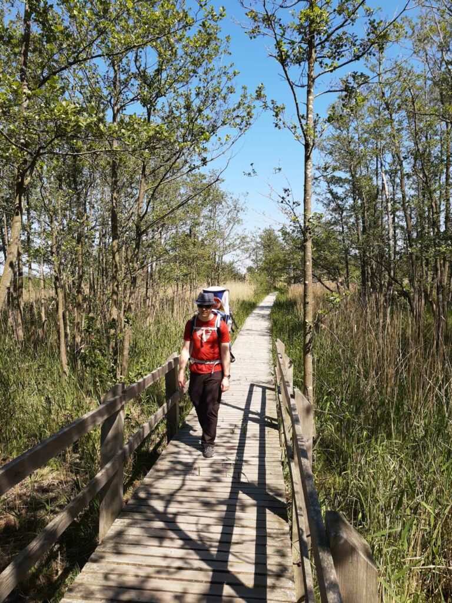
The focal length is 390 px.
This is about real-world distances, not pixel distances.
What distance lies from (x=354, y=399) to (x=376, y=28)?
157 inches

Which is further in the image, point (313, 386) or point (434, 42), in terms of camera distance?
point (434, 42)

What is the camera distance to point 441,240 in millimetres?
7832

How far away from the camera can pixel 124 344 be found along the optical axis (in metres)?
5.90

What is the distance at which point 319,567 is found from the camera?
4.32 ft

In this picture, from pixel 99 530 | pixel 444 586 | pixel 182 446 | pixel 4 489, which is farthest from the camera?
pixel 182 446

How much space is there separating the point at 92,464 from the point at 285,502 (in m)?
2.04

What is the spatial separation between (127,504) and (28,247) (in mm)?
4785

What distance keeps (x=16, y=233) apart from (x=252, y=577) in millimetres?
3825

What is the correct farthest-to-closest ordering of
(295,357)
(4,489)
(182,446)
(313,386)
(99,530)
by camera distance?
(295,357), (313,386), (182,446), (99,530), (4,489)

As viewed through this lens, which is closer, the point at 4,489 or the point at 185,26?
the point at 4,489

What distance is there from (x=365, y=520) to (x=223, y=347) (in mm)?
1991

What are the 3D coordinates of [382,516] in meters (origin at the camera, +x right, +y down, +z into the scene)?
(1.14, 1.56, 2.83)

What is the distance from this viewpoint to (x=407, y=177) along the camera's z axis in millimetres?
11648

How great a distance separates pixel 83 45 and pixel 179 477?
486cm

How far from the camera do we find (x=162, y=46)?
17.4 ft

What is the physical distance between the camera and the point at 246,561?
264 centimetres

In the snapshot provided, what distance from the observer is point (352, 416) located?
172 inches

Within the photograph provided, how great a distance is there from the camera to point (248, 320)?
16.4 metres

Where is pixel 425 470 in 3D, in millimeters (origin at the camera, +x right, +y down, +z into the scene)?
(1626, 1372, 3176)

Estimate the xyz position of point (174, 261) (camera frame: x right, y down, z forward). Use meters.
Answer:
(-1.53, -1.20, 11.59)

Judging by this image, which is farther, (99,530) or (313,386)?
(313,386)

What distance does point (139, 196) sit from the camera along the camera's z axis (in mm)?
6172
